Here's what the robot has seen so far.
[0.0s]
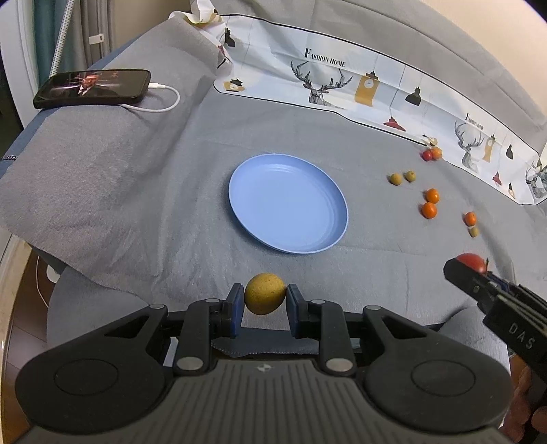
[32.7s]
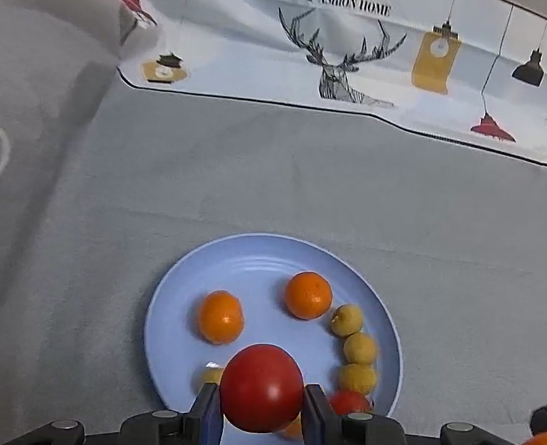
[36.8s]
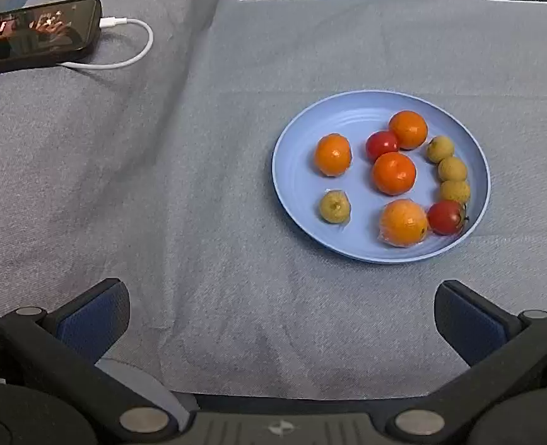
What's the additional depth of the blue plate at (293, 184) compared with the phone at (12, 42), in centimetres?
10.1
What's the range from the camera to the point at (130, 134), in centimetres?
36.7
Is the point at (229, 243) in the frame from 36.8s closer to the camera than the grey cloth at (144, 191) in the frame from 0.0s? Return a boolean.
false
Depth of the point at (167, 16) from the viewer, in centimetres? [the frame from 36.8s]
41.7
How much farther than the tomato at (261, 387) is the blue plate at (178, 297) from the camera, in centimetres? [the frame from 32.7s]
20.6
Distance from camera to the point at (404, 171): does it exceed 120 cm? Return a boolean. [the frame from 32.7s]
false
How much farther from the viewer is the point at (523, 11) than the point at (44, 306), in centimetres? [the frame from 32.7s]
26.4
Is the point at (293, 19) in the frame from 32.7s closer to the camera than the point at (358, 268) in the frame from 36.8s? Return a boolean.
false
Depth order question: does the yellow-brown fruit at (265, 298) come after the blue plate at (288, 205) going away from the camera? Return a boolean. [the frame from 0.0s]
false
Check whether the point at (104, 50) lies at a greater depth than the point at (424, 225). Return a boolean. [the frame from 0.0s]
true
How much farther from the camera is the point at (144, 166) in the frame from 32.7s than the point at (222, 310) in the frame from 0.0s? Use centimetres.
33.5
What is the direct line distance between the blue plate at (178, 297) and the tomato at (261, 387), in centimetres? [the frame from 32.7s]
21.7
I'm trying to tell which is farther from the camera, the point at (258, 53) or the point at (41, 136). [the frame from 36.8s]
point at (258, 53)
